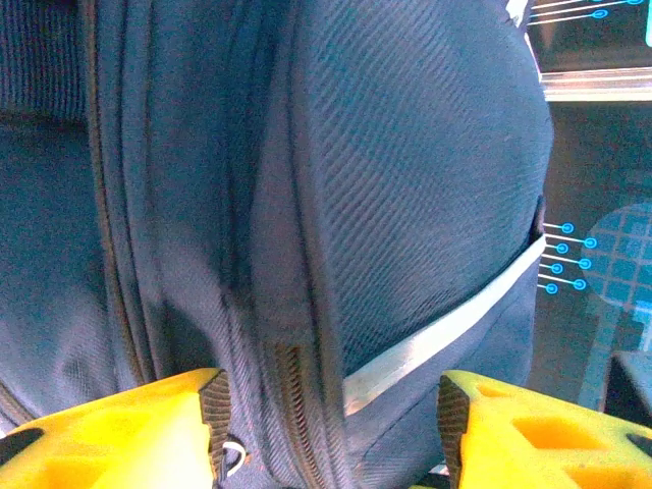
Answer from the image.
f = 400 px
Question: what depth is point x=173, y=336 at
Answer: Roughly 9.6 cm from the viewpoint.

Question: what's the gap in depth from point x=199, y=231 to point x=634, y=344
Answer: My estimate is 53.3 cm.

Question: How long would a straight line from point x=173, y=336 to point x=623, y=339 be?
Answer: 75.5 cm

